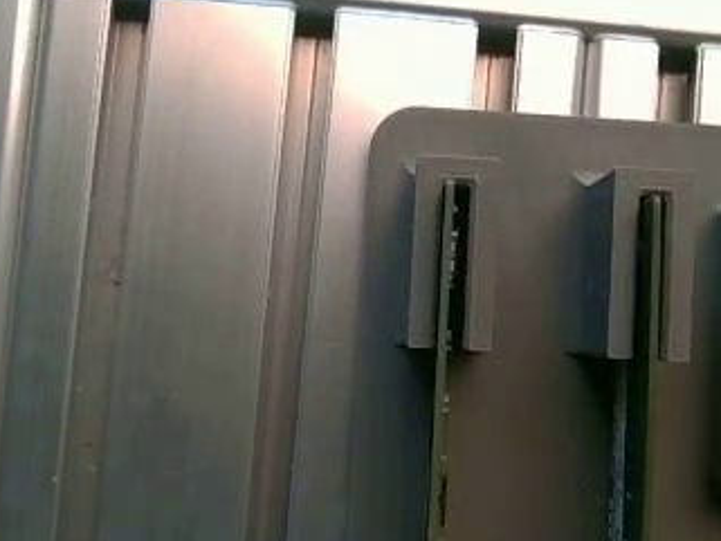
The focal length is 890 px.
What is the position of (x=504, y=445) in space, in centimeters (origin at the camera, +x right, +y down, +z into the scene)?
(3.0, 3.6, 18.0)

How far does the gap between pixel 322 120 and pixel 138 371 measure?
6.7cm

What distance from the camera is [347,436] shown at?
0.612 ft

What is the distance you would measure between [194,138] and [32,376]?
0.202 ft

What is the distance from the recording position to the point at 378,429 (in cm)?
18.4

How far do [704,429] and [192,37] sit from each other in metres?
0.14

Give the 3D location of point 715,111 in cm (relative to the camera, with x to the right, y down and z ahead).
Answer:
(7.8, -3.5, 19.1)

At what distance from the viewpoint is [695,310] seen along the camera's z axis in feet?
0.59

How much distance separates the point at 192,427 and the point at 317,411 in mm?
27

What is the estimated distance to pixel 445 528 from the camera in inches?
7.04

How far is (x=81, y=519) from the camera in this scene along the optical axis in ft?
0.62

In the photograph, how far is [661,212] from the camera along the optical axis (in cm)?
15.9

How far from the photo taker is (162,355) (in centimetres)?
19.0

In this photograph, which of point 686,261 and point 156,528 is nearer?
point 686,261

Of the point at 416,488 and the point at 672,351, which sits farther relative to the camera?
the point at 416,488

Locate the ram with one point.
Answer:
(441, 414)

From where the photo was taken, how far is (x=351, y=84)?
19.3 centimetres
